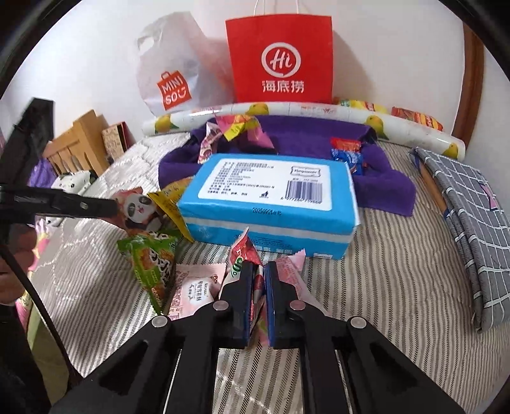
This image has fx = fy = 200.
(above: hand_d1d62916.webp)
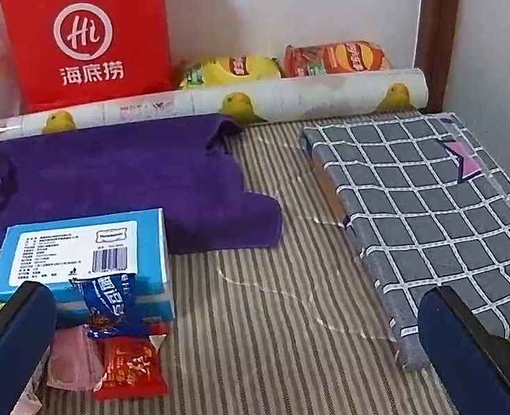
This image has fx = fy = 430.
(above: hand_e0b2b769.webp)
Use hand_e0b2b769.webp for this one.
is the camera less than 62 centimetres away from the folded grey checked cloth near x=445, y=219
Yes.
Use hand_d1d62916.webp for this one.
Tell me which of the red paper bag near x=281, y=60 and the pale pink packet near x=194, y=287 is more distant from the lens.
The red paper bag.
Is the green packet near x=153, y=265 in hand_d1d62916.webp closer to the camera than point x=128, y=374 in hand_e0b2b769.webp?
Yes.
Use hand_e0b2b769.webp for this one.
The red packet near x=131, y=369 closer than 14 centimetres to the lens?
No.
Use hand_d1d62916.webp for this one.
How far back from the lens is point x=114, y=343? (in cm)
Roughly 12.3 centimetres.
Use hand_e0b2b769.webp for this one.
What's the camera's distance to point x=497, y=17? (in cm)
Roughly 54.9 centimetres.
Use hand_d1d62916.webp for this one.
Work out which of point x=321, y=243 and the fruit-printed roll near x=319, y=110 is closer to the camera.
Point x=321, y=243.
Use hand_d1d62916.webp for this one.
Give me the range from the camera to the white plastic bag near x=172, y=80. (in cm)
Roughly 36.0 centimetres.
